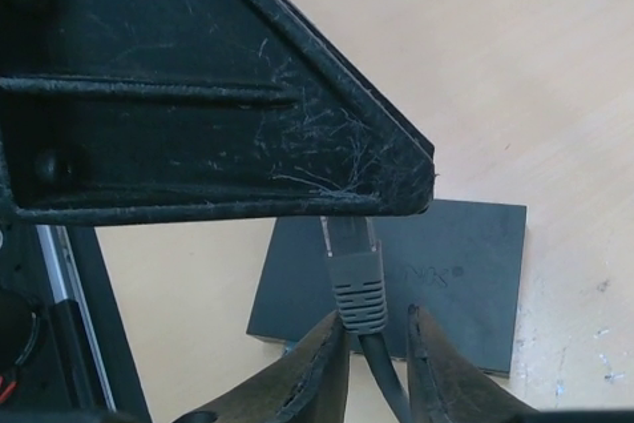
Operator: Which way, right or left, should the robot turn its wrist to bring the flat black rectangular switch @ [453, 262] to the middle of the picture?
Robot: Right.
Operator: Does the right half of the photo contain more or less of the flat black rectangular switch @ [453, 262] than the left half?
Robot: More.
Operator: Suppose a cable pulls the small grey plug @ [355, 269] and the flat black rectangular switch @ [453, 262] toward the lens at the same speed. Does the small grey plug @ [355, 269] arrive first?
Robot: Yes.
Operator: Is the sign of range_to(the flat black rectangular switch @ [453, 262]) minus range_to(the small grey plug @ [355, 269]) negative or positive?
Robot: Positive.
